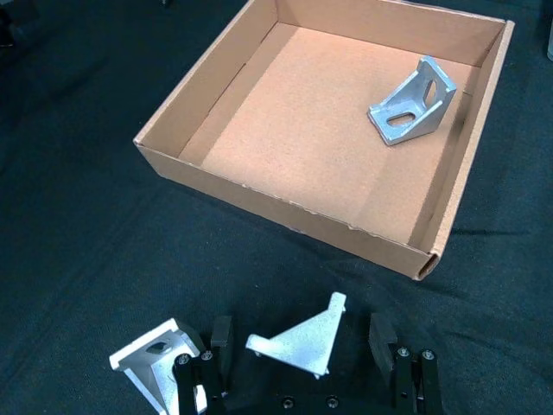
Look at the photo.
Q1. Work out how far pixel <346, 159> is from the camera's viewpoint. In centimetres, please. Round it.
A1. 25 centimetres

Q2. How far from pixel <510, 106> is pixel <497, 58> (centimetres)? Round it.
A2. 5 centimetres

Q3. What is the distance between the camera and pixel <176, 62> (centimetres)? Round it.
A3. 32 centimetres

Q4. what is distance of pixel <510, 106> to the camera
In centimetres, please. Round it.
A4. 26 centimetres

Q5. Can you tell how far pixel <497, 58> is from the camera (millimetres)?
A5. 229 millimetres

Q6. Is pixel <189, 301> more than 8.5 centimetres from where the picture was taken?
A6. yes

